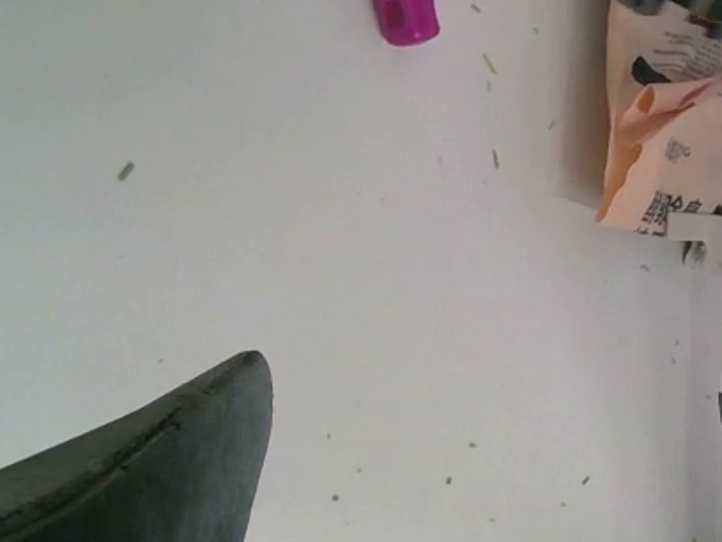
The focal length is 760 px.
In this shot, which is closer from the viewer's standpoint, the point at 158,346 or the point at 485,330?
the point at 158,346

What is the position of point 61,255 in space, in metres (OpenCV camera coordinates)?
(-0.097, -0.005, 0.273)

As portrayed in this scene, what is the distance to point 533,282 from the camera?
43.2cm

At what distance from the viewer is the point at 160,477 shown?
0.106 m

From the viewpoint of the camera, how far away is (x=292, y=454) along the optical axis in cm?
32.9

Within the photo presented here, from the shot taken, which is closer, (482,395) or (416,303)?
(416,303)

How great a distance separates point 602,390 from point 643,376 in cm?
5.2

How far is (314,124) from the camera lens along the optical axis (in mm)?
336

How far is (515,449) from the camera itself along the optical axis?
0.421 meters

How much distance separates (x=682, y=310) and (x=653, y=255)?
0.061 meters

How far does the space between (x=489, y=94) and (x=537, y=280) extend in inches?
4.32

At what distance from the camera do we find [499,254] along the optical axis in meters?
0.412

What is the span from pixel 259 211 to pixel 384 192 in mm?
68

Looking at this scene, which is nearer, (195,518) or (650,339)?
(195,518)

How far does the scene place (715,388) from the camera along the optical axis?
22.96 inches

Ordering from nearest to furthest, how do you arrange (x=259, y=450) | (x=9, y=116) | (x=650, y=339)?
(x=259, y=450)
(x=9, y=116)
(x=650, y=339)

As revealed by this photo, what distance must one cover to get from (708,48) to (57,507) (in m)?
0.518

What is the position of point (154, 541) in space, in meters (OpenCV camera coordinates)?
(-0.026, 0.035, 0.105)

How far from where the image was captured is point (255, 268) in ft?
1.044

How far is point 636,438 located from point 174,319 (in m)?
0.346

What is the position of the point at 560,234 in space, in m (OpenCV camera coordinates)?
(0.121, -0.022, 0.449)

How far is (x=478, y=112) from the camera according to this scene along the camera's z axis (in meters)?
0.403

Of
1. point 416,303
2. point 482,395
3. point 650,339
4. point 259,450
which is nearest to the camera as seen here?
point 259,450
